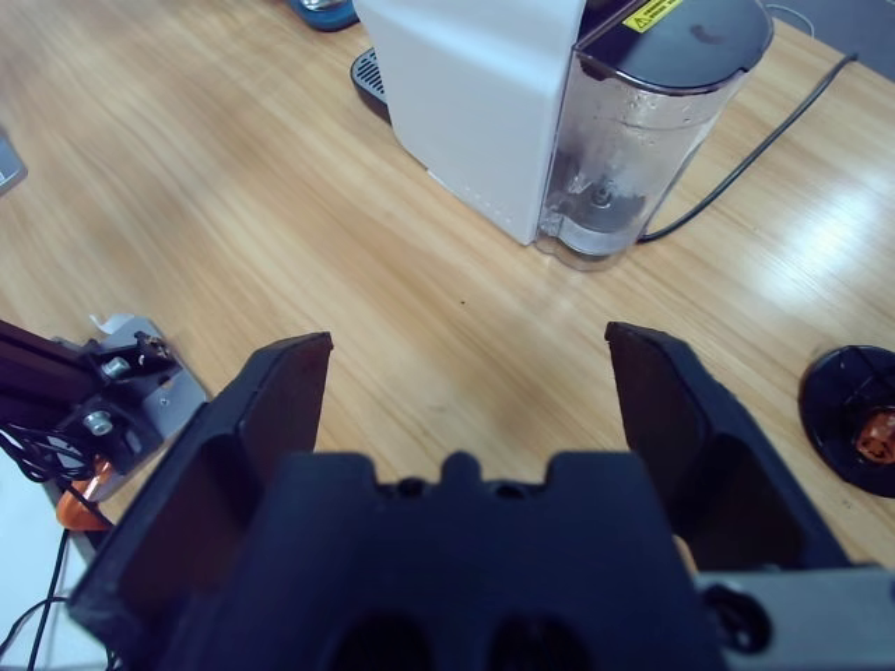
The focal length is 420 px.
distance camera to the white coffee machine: 24.0 cm
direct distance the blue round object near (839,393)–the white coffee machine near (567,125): 27.0 cm
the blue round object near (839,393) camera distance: 29.3 cm
